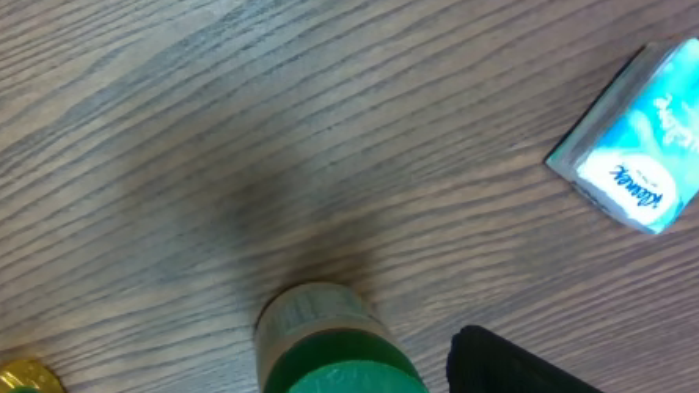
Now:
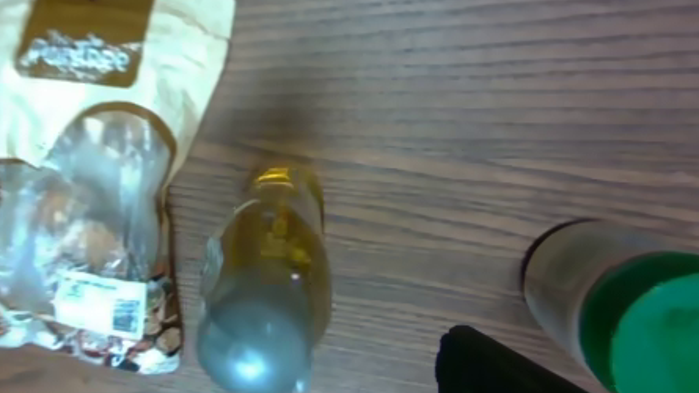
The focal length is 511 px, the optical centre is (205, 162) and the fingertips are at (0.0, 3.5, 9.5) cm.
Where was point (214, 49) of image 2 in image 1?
out of view
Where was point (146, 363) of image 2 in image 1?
out of view
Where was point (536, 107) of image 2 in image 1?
[192, 212]
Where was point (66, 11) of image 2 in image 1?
out of view
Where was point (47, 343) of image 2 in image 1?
out of view
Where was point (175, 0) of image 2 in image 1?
out of view
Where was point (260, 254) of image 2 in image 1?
out of view
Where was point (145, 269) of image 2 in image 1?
out of view
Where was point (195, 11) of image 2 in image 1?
out of view
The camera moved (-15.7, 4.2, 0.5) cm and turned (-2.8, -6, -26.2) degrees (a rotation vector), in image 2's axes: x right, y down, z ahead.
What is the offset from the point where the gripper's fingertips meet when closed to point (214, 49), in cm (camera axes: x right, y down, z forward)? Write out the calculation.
In image 1: out of view, so can't triangulate
Depth: about 27.6 cm
Right of the camera = (x - centre x) * depth / focal length = (214 - 205) * 27.6 / 511 = 0.5 cm
Down from the camera = (y - centre y) * depth / focal length = (49 - 162) * 27.6 / 511 = -6.1 cm
Offset = (right, down, depth) - fingertips = (0.5, -6.1, 27.6) - (0.0, 3.5, 9.5) = (0.5, -9.6, 18.1) cm
Between the fingers? no
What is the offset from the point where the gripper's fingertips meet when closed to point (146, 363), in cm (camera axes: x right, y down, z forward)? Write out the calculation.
In image 1: out of view, so can't triangulate
Depth: about 30.1 cm
Right of the camera = (x - centre x) * depth / focal length = (146 - 205) * 30.1 / 511 = -3.5 cm
Down from the camera = (y - centre y) * depth / focal length = (363 - 162) * 30.1 / 511 = 11.8 cm
Offset = (right, down, depth) - fingertips = (-3.5, 11.8, 30.1) - (0.0, 3.5, 9.5) = (-3.5, 8.3, 20.6) cm
Between the fingers? no
